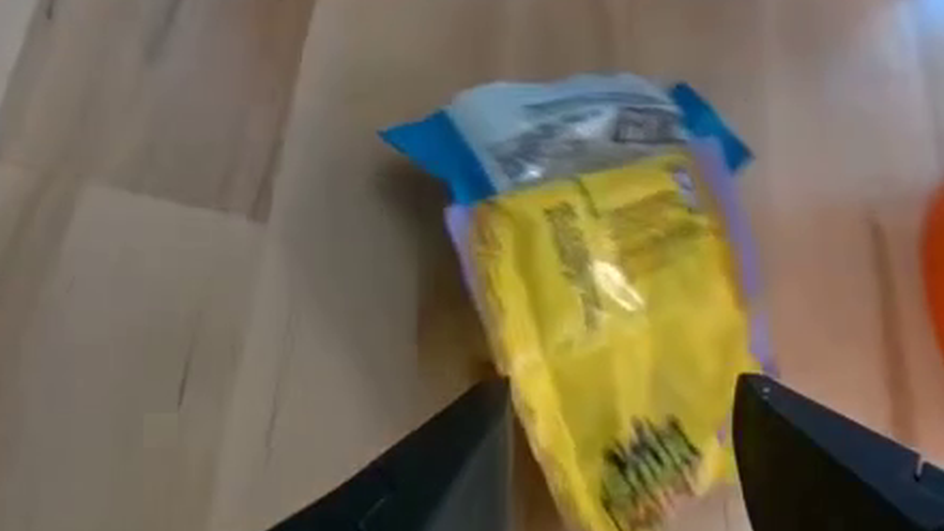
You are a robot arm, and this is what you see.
Hooking the yellow packet at pixel (617, 337) and towing it rightward across the picture would take it which way, away from the centre or toward the centre? away from the centre
Suppose the photo fades out column by column, beginning on the right. Is the yellow packet at pixel (617, 337) gone before the middle of the picture? yes
